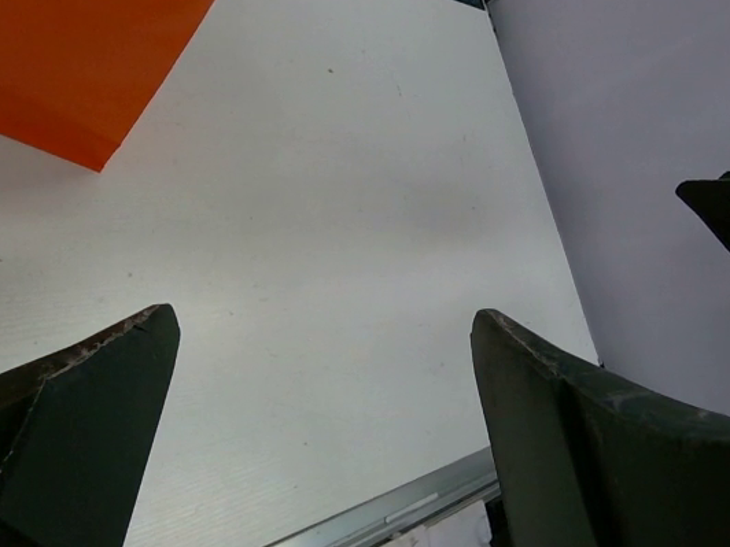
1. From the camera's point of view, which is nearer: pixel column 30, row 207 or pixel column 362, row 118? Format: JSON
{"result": "pixel column 30, row 207"}
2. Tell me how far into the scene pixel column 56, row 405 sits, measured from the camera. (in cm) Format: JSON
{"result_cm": 8.7}
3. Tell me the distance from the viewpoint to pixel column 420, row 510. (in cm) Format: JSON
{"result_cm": 56.7}
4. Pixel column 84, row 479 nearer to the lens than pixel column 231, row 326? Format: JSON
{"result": true}
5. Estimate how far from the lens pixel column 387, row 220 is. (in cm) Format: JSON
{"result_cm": 64.5}
